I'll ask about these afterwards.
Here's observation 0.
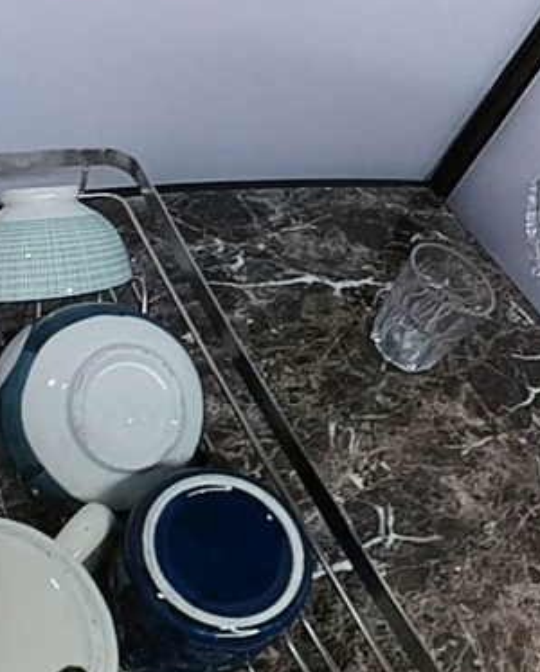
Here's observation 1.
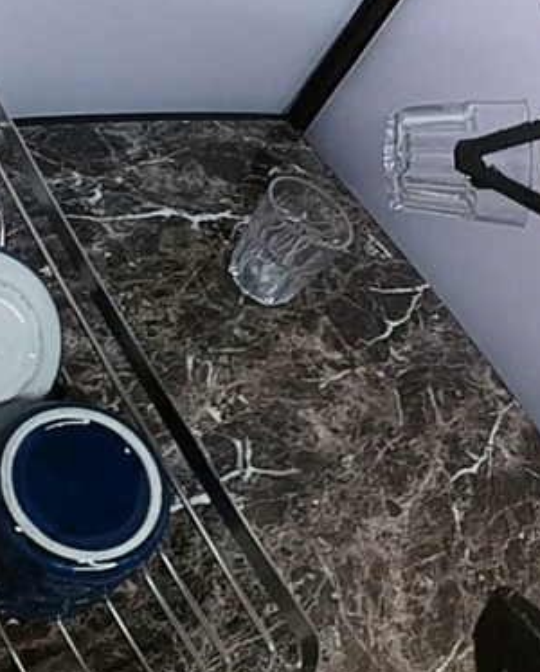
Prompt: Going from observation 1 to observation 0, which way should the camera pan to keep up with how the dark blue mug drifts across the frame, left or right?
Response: right

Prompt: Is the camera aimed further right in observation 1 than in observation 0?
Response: yes

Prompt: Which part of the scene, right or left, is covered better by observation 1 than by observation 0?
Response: right

